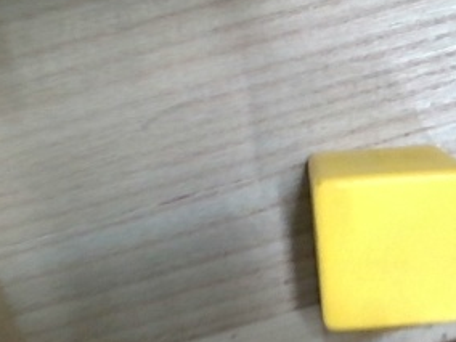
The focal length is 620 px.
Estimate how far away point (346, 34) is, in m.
0.224
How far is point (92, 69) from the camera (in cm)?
22.2
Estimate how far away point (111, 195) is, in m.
0.230
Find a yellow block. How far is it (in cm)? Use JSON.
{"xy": [392, 209], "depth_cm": 18.6}
